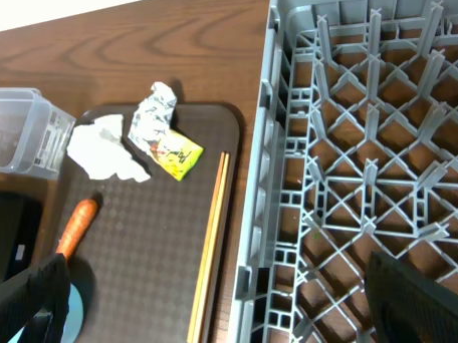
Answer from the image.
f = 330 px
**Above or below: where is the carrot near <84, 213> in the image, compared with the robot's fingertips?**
above

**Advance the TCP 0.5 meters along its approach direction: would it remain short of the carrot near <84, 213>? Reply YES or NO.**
NO

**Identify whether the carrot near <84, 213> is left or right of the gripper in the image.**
left

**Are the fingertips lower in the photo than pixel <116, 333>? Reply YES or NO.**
NO

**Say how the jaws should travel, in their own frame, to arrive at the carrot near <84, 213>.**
0.201 meters left, then 0.196 meters down, then 0.328 meters forward

